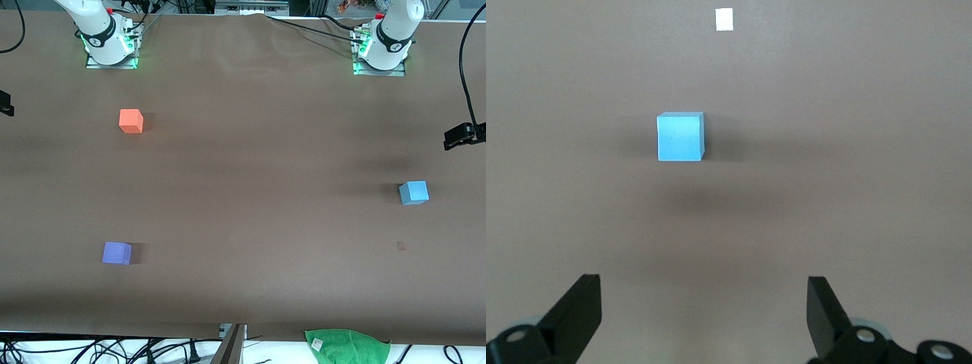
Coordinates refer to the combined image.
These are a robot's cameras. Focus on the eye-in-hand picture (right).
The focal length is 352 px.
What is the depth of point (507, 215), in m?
0.578
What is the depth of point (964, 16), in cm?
49.5
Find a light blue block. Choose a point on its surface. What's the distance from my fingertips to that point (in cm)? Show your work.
Where the fingertips would meet: at (705, 283), depth: about 16.4 cm
Light blue block: at (681, 136), depth: about 48.1 cm
Ahead = object depth - fingertip depth = 48.1 - 16.4 = 31.7 cm
Right of the fingertips: about -5.4 cm
Down from the fingertips: about -8.2 cm
Distance = sqrt(ahead^2 + right^2 + down^2) = sqrt(31.7^2 + (-5.4)^2 + (-8.2)^2) = 33.2 cm
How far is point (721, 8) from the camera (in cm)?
49.8
